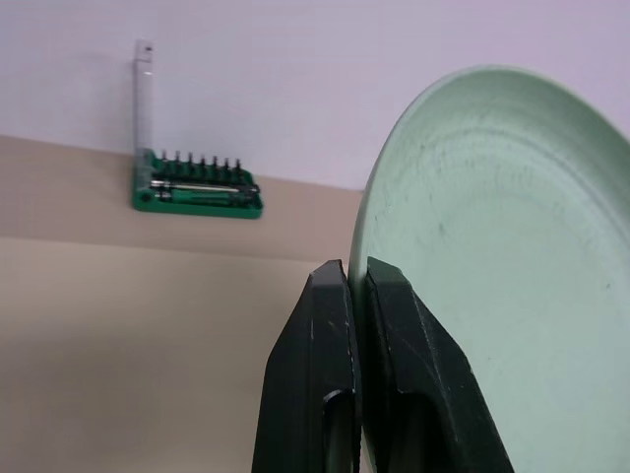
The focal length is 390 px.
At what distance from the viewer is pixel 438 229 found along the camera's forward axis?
13.3cm

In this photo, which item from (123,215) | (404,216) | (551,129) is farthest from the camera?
(123,215)

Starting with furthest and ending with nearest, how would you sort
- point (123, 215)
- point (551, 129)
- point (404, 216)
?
point (123, 215) > point (551, 129) > point (404, 216)

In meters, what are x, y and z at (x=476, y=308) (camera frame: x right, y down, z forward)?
(0.055, 0.024, 0.131)

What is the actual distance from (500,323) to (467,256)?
2.6cm

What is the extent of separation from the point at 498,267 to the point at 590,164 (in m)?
0.083

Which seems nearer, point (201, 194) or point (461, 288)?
point (461, 288)

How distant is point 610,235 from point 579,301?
4.5cm

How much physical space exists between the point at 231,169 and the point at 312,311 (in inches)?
19.24

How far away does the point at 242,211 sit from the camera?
48.1cm

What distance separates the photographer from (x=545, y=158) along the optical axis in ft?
0.558

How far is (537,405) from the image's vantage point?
0.132 metres

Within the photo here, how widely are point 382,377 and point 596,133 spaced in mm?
174

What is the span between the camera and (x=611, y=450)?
143 mm

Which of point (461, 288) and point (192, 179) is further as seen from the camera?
point (192, 179)

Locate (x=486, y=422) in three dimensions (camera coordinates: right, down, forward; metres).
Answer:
(0.026, 0.028, 0.058)

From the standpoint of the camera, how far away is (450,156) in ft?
0.465

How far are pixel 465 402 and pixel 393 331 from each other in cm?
1.6

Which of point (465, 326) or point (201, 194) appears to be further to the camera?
point (201, 194)

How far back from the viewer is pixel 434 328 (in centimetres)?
7.0

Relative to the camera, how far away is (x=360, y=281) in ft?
0.278

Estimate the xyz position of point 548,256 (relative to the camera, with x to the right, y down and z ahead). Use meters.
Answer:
(0.097, 0.008, 0.159)

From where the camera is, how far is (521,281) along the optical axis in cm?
14.6
